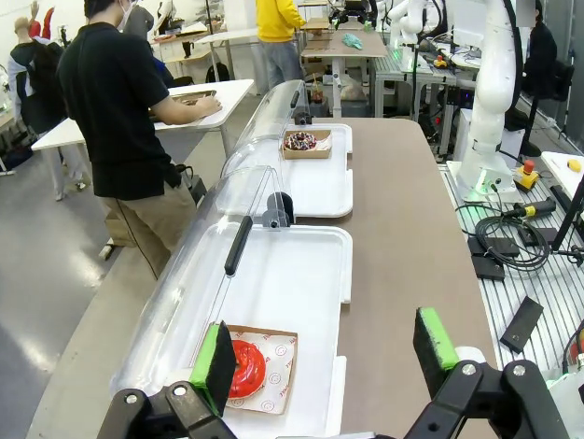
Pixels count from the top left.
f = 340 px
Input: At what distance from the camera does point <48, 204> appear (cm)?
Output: Approximately 258.0 cm.
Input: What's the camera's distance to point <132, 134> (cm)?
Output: Depth: 92.0 cm.
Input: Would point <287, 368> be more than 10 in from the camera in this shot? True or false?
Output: true
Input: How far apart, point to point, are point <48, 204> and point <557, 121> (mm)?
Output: 5289 mm or so.
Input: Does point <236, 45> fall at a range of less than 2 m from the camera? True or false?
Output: false
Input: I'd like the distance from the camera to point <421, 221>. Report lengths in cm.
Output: Roughly 70.0 cm.
